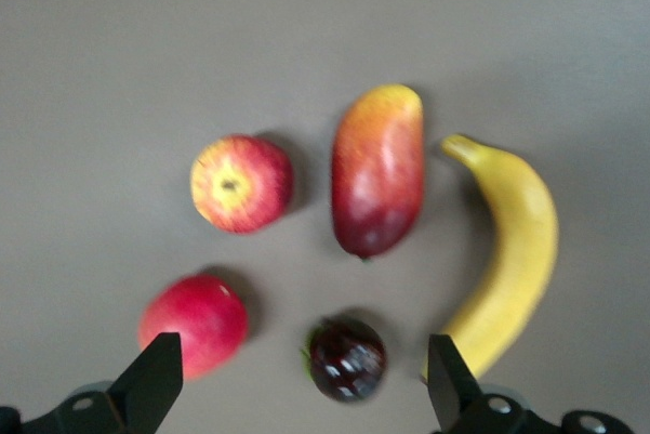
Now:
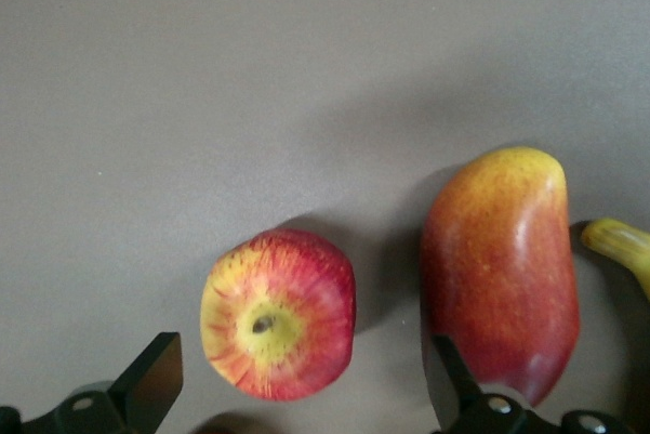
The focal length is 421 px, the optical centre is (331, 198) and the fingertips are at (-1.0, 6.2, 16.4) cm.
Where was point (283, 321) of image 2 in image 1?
[240, 183]
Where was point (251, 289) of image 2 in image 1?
[221, 162]
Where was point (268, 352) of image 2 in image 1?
[231, 201]
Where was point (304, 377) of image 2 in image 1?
[252, 216]
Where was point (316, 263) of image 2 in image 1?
[261, 150]
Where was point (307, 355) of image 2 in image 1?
[254, 203]
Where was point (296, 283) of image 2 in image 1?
[248, 160]
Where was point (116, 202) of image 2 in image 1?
[140, 120]
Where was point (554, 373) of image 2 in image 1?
[405, 223]
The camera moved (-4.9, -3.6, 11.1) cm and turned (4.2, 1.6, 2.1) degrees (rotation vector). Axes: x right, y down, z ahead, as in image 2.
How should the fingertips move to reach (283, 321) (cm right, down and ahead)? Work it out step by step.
Match in image 1: (240, 183)
Lens distortion: small
With the camera's turn undone = (240, 183) rotated by (-4.2, -1.6, -2.1) degrees = (228, 217)
Disparity in y = 217 - 321 = -104 px
Pixels from centre = 217 - 198 = 19 px
Depth = (focal length * move down - pixels from centre * move ahead) / disparity = (421 * (-3.6) - 19 * 11.1) / (-104) = (-1515.6 - 210.9) / (-104) = -1726.5 / (-104) = 16.6 cm
Right of the camera = (x - centre x) * depth / focal length = (283 - 331) * 16.6 / 421 = -1.9 cm
Down from the camera = (y - centre y) * depth / focal length = (321 - 198) * 16.6 / 421 = 4.8 cm
Offset = (right, down, depth) - fingertips = (-1.9, 4.8, 16.6) - (-1.0, 6.2, 16.4) = (-0.9, -1.4, 0.2) cm
Would closing now pinch that exact spot? maybe
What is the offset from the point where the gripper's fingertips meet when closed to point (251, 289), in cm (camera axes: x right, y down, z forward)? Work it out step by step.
Match in image 1: (221, 162)
Lens distortion: small
With the camera's turn undone = (221, 162) rotated by (-4.2, -1.6, -2.1) degrees = (208, 197)
Disparity in y = 197 - 289 = -92 px
Pixels from centre = 197 - 198 = -1 px
Depth = (focal length * move down - pixels from centre * move ahead) / disparity = (421 * (-3.6) - (-1) * 11.1) / (-92) = (-1515.6 - (-11.1)) / (-92) = -1504.5 / (-92) = 16.4 cm
Right of the camera = (x - centre x) * depth / focal length = (251 - 331) * 16.4 / 421 = -3.1 cm
Down from the camera = (y - centre y) * depth / focal length = (289 - 198) * 16.4 / 421 = 3.5 cm
Offset = (right, down, depth) - fingertips = (-3.1, 3.5, 16.4) - (-1.0, 6.2, 16.4) = (-2.1, -2.7, 0.0) cm
Would closing now pinch that exact spot? no
